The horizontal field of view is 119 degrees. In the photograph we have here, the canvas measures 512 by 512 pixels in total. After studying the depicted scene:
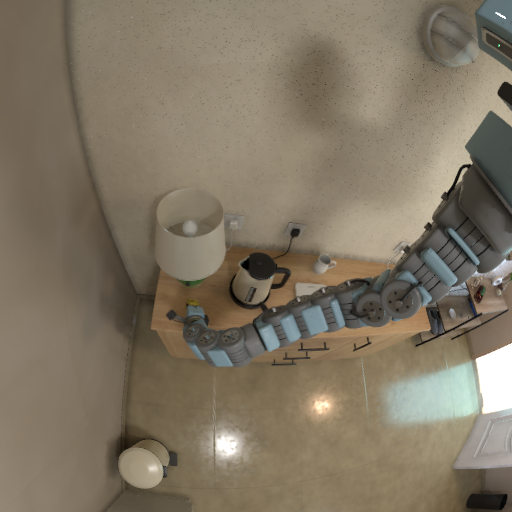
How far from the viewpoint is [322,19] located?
40.0 centimetres

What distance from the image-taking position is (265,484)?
3.820 feet

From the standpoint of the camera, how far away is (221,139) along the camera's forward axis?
723 mm

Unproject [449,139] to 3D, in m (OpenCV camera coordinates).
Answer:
(0.726, -0.437, 0.655)

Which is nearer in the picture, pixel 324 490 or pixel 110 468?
pixel 110 468

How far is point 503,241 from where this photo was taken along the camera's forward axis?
0.769ft

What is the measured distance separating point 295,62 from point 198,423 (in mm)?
1880

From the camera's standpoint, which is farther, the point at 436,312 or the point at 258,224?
the point at 436,312

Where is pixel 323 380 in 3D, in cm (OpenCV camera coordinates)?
(51.5, 95.0, 167.8)

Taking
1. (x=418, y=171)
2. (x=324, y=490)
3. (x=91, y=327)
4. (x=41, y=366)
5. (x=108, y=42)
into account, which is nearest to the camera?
(x=108, y=42)

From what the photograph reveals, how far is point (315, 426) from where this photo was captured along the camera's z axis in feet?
4.80

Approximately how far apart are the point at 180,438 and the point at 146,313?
3.047 feet

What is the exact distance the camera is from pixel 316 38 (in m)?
0.45

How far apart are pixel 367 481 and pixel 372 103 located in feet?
7.82

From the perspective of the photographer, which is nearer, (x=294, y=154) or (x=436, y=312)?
(x=294, y=154)

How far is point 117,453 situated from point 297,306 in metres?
1.48

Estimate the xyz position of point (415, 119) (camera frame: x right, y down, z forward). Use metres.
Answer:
(0.533, -0.456, 0.618)

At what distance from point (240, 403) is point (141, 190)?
4.719 ft

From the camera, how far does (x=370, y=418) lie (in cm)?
154.6

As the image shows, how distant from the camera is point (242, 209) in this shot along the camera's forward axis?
1.00 m

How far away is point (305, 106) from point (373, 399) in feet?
6.84

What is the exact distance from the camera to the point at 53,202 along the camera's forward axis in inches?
22.14

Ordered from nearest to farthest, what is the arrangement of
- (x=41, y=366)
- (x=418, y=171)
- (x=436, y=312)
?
(x=41, y=366), (x=418, y=171), (x=436, y=312)
